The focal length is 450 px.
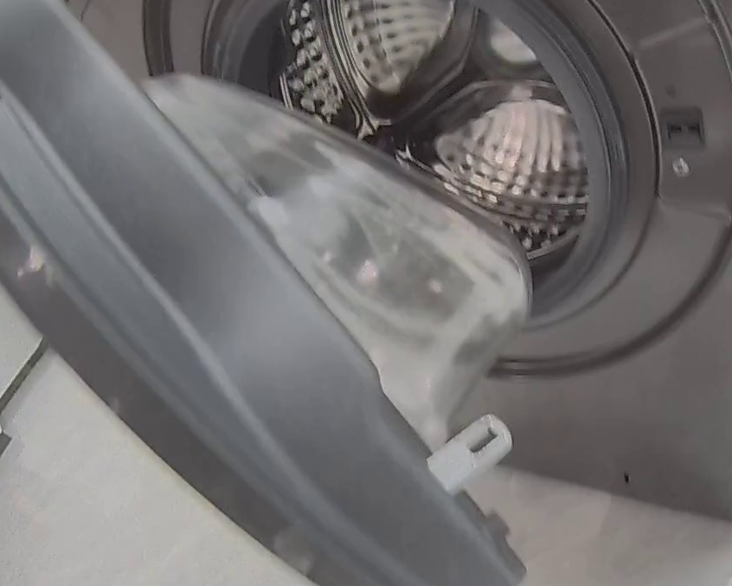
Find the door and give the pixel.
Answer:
(226, 338)

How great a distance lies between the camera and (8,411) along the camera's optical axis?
1976 mm

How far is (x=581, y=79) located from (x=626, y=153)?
0.148 ft

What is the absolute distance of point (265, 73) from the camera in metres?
0.344

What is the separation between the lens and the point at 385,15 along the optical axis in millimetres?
596

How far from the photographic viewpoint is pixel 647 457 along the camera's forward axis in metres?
0.379

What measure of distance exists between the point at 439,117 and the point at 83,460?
4.767ft

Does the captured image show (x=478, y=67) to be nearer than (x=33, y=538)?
Yes

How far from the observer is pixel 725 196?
0.200m

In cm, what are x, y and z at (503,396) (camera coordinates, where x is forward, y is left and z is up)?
(45.1, -14.3, -10.2)

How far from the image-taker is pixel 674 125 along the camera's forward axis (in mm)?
197

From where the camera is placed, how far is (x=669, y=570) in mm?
378

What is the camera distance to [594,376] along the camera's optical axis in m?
0.350

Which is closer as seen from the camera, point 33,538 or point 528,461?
point 528,461

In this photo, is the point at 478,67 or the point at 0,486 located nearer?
the point at 478,67

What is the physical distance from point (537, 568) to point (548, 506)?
85mm

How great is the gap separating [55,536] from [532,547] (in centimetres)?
134.9

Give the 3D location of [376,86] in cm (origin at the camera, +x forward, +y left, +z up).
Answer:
(64.8, -1.5, 29.7)
